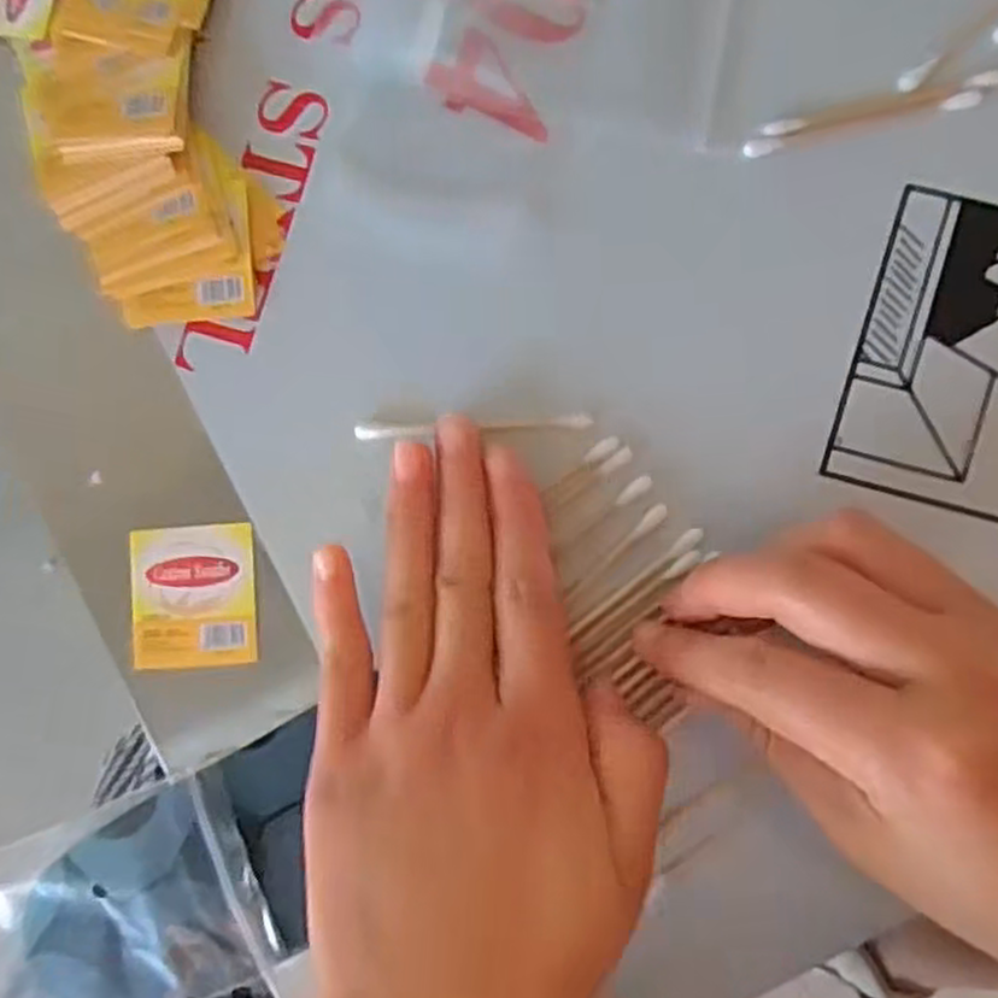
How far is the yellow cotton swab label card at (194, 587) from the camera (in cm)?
28.2
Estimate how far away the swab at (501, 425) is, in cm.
27.1
